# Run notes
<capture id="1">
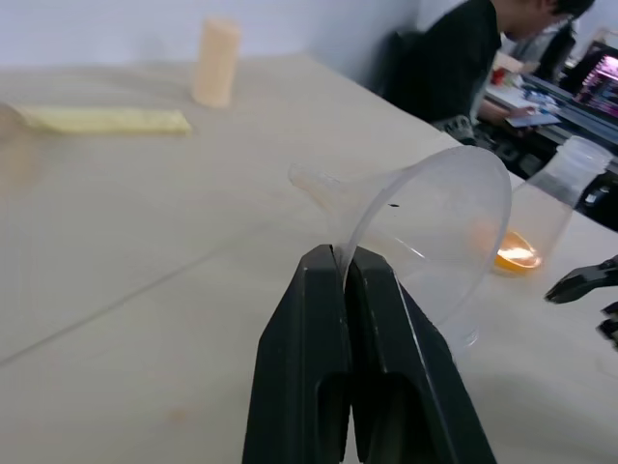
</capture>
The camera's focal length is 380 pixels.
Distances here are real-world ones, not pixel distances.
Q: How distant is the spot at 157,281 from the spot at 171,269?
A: 0.7 inches
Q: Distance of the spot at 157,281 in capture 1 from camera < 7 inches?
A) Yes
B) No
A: B) No
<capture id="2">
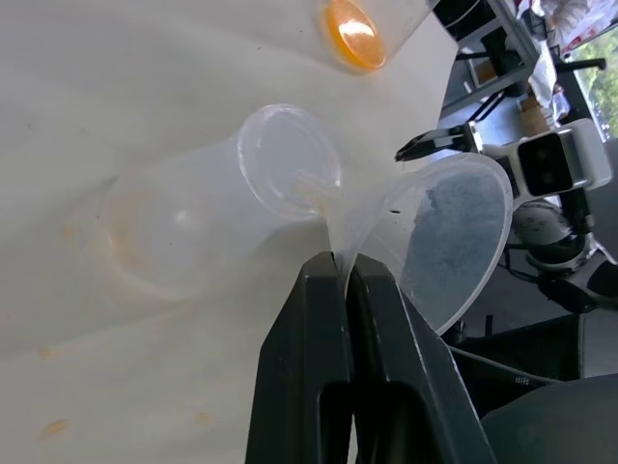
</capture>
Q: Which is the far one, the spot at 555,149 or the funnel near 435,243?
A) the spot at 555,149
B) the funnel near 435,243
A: A) the spot at 555,149
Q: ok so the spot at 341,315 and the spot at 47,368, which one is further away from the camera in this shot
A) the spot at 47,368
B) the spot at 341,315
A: A) the spot at 47,368
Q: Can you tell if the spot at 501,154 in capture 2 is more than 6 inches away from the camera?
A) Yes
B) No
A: A) Yes
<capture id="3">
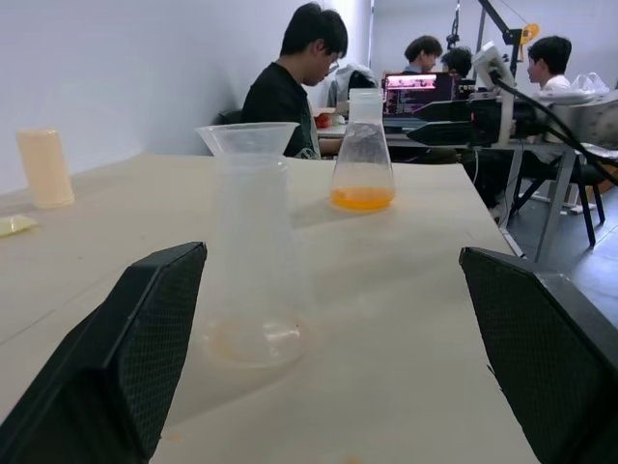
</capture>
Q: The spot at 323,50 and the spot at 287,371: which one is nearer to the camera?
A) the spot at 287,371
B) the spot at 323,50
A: A) the spot at 287,371
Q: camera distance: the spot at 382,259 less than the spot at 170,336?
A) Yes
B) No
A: B) No
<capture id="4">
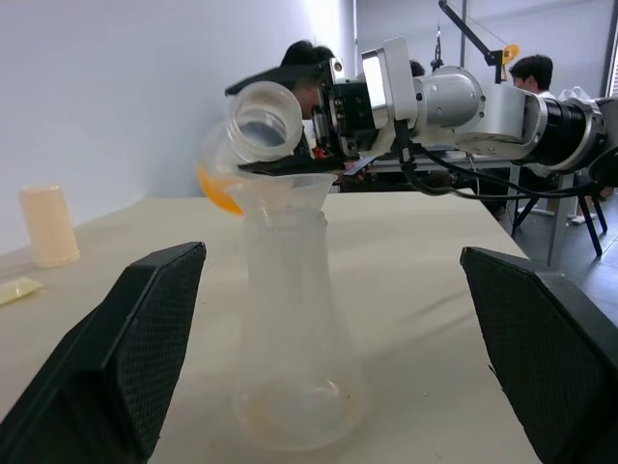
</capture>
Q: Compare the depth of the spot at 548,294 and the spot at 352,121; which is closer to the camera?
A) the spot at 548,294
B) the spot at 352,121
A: A) the spot at 548,294
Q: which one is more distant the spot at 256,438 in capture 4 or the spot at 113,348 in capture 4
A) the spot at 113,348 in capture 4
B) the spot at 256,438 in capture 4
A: B) the spot at 256,438 in capture 4
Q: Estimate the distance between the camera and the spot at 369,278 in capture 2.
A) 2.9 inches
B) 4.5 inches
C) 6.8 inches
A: A) 2.9 inches
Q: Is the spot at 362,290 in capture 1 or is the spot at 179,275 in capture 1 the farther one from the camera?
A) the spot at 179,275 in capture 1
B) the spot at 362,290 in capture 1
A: A) the spot at 179,275 in capture 1
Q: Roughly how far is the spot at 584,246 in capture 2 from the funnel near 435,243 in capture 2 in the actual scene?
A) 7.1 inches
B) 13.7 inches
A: B) 13.7 inches
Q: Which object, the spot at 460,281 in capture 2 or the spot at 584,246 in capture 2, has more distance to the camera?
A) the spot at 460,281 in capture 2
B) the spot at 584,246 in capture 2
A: B) the spot at 584,246 in capture 2
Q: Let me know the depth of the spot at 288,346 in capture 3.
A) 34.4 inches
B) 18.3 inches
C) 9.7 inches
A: C) 9.7 inches
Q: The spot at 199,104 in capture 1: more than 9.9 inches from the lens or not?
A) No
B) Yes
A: B) Yes
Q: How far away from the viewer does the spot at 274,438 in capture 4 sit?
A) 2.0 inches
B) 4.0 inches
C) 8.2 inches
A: C) 8.2 inches
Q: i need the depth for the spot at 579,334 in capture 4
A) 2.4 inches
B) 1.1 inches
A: A) 2.4 inches
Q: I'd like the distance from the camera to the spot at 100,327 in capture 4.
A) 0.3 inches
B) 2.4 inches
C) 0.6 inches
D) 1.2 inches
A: B) 2.4 inches
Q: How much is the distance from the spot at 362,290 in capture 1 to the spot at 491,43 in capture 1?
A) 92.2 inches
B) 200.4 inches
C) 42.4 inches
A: C) 42.4 inches
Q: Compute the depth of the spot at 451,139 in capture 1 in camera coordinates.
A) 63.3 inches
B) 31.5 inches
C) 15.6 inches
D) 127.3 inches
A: B) 31.5 inches
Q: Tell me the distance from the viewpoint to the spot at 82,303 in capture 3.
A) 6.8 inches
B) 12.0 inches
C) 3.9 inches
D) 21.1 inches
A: B) 12.0 inches
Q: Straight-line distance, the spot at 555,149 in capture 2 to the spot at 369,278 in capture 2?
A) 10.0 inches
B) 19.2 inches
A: A) 10.0 inches
